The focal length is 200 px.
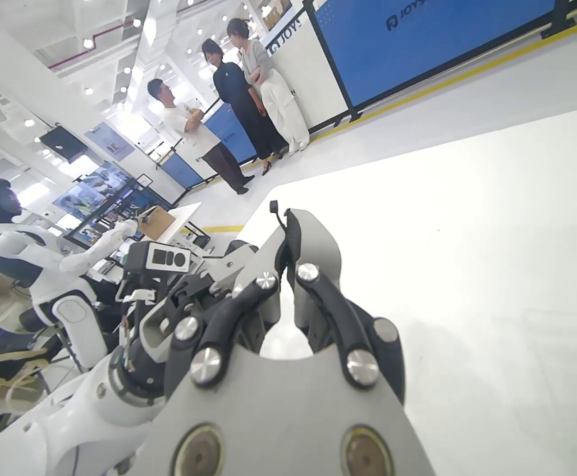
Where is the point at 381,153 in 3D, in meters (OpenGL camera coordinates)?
(0.645, 0.573, -1.667)

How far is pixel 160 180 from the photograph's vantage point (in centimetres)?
430.4

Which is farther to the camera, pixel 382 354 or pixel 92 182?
pixel 92 182

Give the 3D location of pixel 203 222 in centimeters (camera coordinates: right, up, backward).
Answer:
(-154.9, -0.4, -307.8)

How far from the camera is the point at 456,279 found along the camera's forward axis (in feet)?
0.822

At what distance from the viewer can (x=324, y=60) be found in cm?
207.6

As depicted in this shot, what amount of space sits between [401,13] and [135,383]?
2534 mm

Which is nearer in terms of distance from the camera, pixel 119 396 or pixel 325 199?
pixel 119 396

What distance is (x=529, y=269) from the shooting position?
0.715 feet

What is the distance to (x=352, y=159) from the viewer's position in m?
1.870

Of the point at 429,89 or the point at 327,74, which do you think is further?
the point at 327,74

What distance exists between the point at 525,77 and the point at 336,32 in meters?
1.517

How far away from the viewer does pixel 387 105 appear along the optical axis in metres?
2.121

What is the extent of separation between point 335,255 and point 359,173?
0.445 metres

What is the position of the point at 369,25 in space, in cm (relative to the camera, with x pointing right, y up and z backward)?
(57.6, 172.3, -175.7)

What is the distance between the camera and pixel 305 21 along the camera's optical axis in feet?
6.234

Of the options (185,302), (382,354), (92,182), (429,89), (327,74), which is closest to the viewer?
(382,354)

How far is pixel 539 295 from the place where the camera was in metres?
0.202

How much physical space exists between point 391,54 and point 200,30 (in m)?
3.892

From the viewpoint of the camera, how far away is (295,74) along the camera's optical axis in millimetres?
2264

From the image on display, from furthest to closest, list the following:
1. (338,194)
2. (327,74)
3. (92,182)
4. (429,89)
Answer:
1. (92,182)
2. (327,74)
3. (429,89)
4. (338,194)

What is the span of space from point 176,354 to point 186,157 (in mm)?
4642

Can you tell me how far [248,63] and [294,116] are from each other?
26.89 inches
